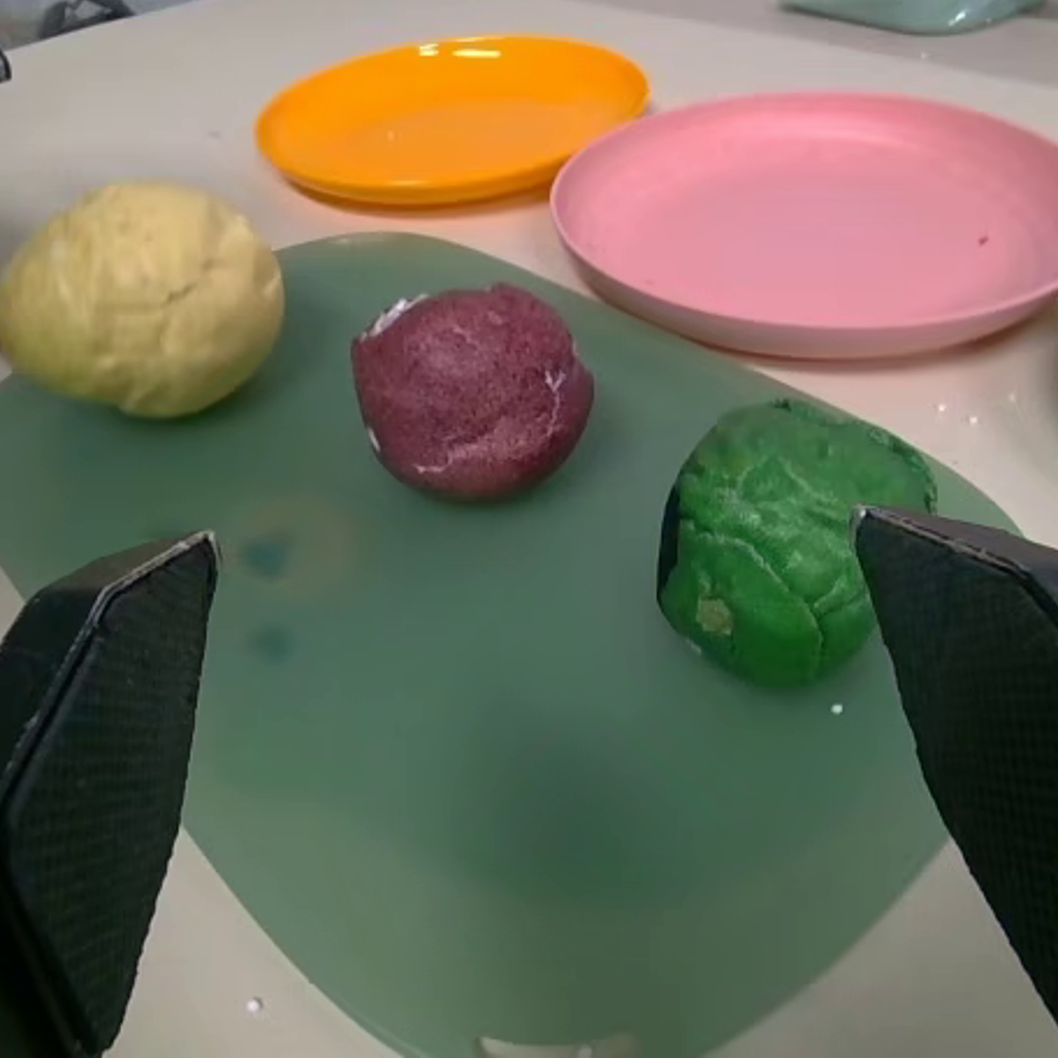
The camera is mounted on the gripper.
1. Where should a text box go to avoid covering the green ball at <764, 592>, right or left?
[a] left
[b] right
[a] left
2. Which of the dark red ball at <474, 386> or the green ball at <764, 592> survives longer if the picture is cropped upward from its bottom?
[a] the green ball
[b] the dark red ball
[b] the dark red ball
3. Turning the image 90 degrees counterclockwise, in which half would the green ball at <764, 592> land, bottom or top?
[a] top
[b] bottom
[a] top
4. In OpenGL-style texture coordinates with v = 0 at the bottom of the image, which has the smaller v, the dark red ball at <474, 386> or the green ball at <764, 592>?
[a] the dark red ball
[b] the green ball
[b] the green ball
